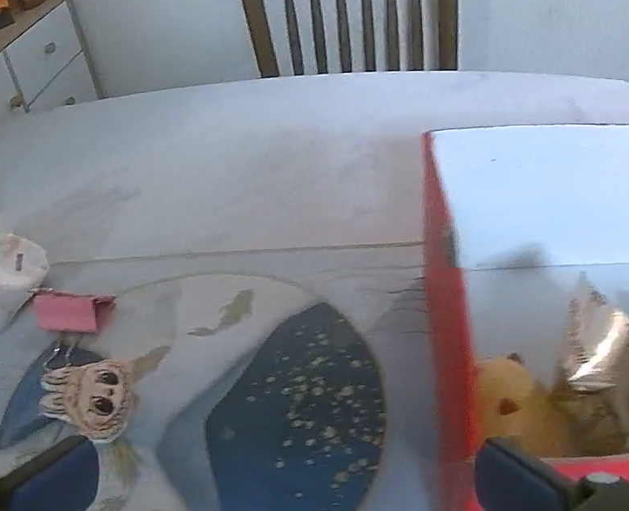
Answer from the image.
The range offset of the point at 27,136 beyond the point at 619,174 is 341mm.
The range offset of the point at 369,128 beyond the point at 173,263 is 115mm.
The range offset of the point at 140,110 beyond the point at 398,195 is 196mm.
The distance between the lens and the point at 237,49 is 1318mm.
